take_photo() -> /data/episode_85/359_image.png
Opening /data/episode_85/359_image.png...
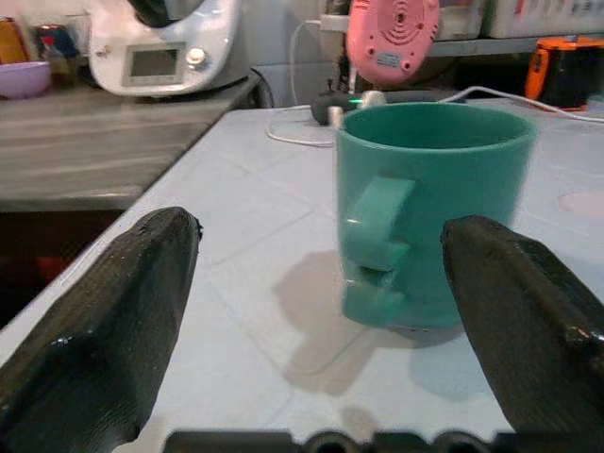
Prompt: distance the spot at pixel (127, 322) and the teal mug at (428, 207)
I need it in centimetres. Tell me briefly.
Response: About 11.3 cm.

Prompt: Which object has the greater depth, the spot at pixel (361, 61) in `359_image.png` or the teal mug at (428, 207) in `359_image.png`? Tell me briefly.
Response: The spot at pixel (361, 61) in `359_image.png` lies farther out.

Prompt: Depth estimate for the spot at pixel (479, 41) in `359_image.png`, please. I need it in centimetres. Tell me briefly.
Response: Around 58.8 cm.

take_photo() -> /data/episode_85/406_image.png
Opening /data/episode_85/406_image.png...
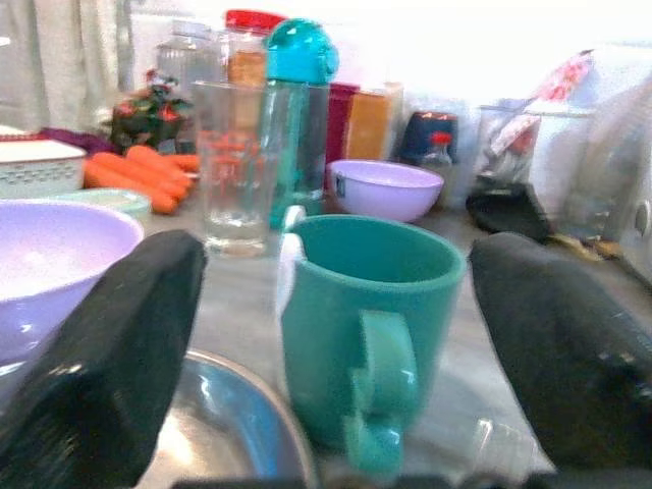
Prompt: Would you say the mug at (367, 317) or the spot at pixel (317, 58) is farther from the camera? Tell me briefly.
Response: The spot at pixel (317, 58) is the more distant one.

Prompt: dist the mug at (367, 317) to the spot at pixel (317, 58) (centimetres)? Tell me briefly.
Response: Roughly 33.5 cm.

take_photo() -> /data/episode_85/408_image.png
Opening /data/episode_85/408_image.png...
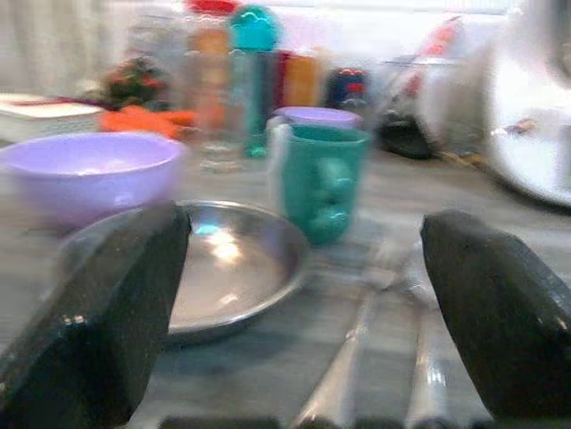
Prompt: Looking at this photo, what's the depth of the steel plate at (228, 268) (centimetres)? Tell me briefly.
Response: I'd say 26.3 cm.

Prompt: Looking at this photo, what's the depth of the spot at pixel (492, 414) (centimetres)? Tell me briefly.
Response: Looks like 7.1 cm.

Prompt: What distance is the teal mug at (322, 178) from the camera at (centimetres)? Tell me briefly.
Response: Depth: 26.4 cm.

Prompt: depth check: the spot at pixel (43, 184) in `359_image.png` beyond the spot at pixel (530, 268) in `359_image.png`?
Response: Yes

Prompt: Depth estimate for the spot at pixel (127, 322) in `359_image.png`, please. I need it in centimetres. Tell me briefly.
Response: Its depth is about 6.4 cm.

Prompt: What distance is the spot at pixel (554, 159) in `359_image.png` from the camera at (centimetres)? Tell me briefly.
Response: It's roughly 37.5 cm from the lens.

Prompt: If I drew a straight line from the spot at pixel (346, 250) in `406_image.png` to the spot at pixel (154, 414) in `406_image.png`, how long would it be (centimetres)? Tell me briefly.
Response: roughly 15.3 cm

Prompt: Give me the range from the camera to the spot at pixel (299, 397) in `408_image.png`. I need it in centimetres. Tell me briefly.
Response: The spot at pixel (299, 397) in `408_image.png` sits about 17.3 cm away.

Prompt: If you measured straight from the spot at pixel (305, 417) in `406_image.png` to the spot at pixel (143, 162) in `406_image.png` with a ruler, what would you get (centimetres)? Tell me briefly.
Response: Somewhere around 47.3 cm.

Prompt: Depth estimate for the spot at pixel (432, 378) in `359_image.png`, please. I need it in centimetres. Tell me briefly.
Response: About 16.6 cm.

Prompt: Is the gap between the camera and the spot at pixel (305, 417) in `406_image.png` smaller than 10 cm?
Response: No

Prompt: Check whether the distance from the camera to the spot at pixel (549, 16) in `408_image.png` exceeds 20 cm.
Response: Yes

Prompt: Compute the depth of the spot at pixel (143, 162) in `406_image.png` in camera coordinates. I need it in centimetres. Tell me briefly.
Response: Maybe 54.6 cm.

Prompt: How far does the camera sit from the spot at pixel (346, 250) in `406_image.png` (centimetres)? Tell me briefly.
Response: About 21.5 cm from the camera.

